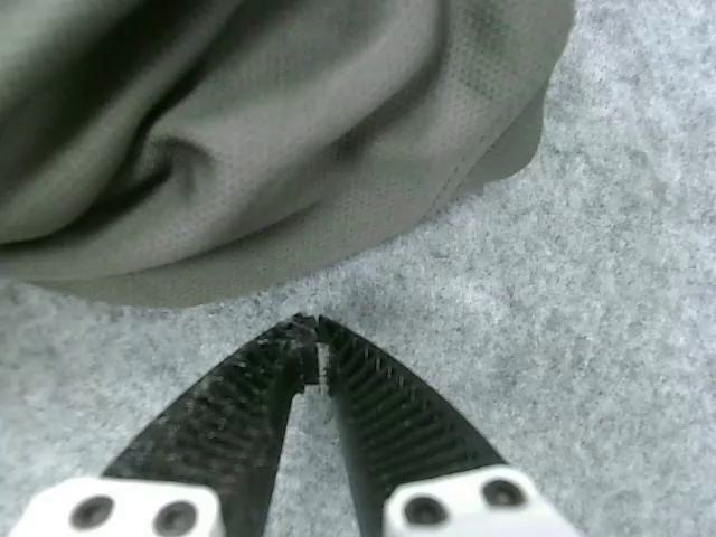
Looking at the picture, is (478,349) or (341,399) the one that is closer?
(341,399)

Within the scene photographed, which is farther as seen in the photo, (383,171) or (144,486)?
(383,171)

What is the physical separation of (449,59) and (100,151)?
7.8 centimetres

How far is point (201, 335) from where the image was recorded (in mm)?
136

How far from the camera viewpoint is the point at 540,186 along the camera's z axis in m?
0.148

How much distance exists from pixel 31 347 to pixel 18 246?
0.100 ft

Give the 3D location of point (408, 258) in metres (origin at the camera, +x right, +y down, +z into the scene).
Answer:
(0.016, 0.000, 0.143)

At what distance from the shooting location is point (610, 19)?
0.149m

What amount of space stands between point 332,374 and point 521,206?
7.4 centimetres

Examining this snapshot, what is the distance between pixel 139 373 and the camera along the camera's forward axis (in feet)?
0.440

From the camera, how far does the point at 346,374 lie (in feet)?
0.371

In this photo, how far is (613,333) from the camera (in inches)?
5.83

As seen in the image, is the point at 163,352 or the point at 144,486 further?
the point at 163,352

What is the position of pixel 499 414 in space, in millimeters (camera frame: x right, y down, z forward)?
(42, 43, 144)

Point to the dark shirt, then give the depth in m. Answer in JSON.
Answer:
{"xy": [256, 134], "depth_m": 0.104}

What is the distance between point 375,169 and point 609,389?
9.4 cm

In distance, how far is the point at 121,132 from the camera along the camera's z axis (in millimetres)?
110

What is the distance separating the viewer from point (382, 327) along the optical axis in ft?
0.464
